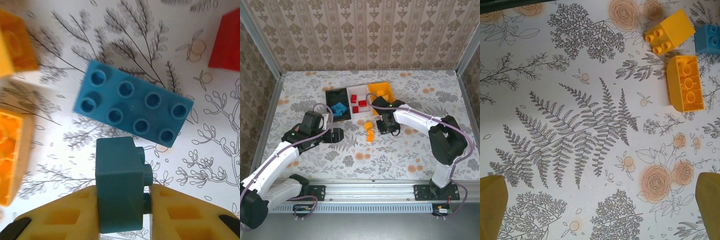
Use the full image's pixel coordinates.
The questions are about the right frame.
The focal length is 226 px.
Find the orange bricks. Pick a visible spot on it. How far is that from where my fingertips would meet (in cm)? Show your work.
Where the fingertips would meet: pixel (601, 184), depth ≈ 9.4 cm
Orange bricks: pixel (685, 82), depth ≈ 26.3 cm
Forward = object depth − fingertip depth = 26.3 − 9.4 = 16.9 cm
Right of the fingertips ≈ 10.2 cm
Down from the fingertips ≈ -5.6 cm
Distance = √(forward² + right² + down²) = √(16.9² + 10.2² + (-5.6)²) = 20.5 cm
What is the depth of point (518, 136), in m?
0.202
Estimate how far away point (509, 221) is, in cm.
19.1
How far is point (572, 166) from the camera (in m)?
0.217
